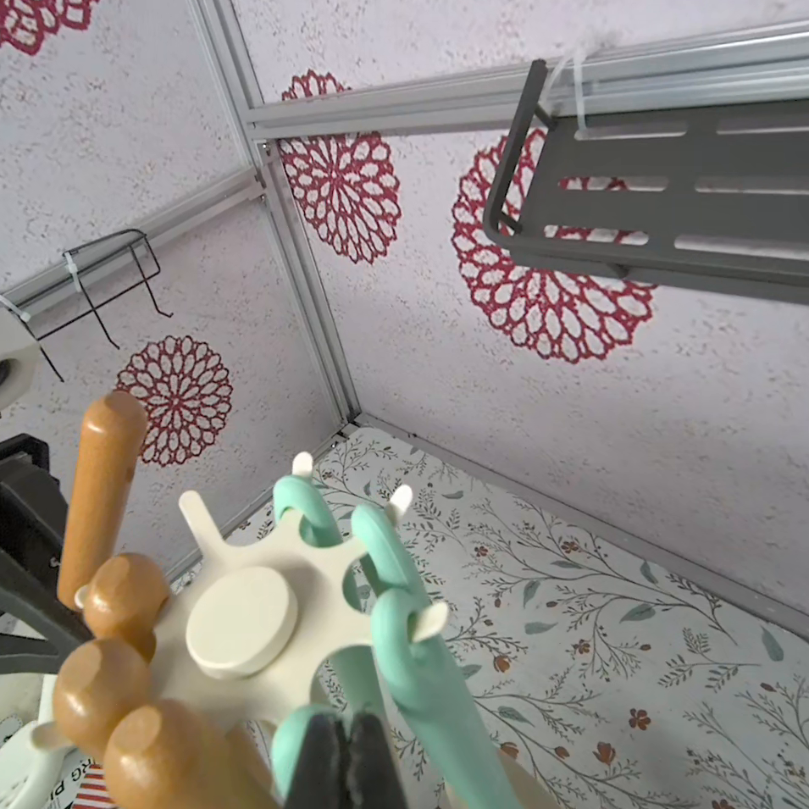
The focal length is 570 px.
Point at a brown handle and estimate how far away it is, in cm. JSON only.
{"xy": [126, 593], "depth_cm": 15.1}
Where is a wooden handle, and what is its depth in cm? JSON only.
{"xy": [115, 420], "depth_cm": 17.6}
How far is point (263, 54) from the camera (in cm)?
65.3
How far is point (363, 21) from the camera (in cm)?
52.8
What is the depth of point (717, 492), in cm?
52.6
